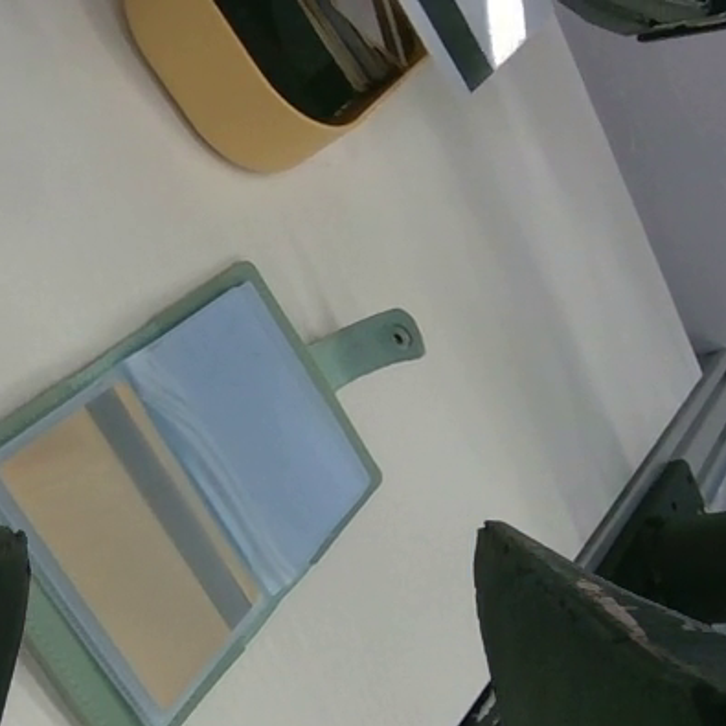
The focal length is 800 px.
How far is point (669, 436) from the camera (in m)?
0.549
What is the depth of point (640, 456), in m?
0.511
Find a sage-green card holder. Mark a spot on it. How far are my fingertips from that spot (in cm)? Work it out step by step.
Where the fingertips would meet: at (248, 542), depth ≈ 14.9 cm
Sage-green card holder: at (179, 473), depth ≈ 25.4 cm
Ahead = object depth − fingertip depth = 25.4 − 14.9 = 10.5 cm
Right of the fingertips ≈ -2.3 cm
Down from the fingertips ≈ -0.9 cm
Distance = √(ahead² + right² + down²) = √(10.5² + (-2.3)² + (-0.9)²) = 10.8 cm
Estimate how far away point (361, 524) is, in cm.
31.7
